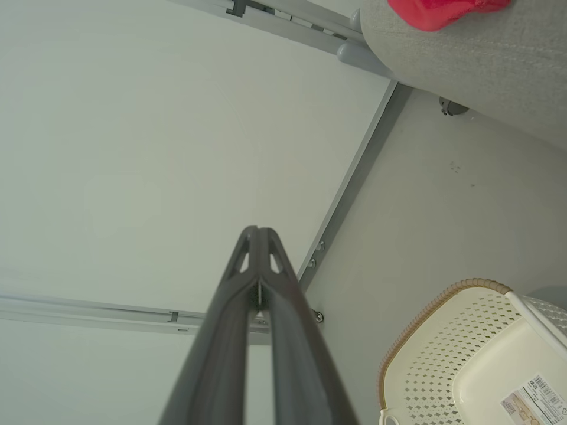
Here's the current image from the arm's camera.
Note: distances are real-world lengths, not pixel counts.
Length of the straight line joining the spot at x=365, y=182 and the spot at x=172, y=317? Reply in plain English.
The distance of the spot at x=365, y=182 from the spot at x=172, y=317 is about 82 cm.
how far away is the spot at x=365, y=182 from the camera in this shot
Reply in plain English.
The spot at x=365, y=182 appears at a camera distance of 90 cm.
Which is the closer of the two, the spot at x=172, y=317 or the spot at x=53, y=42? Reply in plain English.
Of the spot at x=172, y=317 and the spot at x=53, y=42, the one in front from the camera's view is the spot at x=53, y=42.
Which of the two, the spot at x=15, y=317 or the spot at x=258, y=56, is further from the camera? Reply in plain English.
Of the spot at x=15, y=317 and the spot at x=258, y=56, the one farther from the camera is the spot at x=15, y=317.
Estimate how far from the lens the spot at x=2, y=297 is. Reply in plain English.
As far as I can tell, the spot at x=2, y=297 is 85 cm from the camera.
